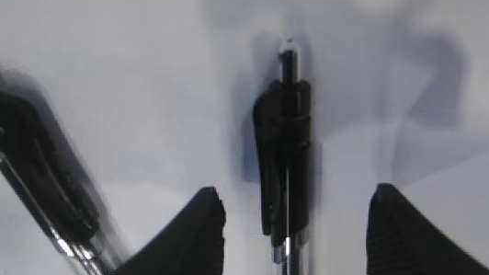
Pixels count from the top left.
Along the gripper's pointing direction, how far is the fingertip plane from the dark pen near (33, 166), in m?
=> Approximately 0.013 metres
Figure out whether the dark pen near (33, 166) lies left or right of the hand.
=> Left
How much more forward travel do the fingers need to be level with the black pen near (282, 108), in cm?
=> Approximately 0.9 centimetres
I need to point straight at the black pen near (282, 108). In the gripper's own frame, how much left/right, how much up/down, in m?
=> Left: 0.002 metres / up: 0.023 metres
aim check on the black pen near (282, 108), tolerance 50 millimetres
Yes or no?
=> Yes
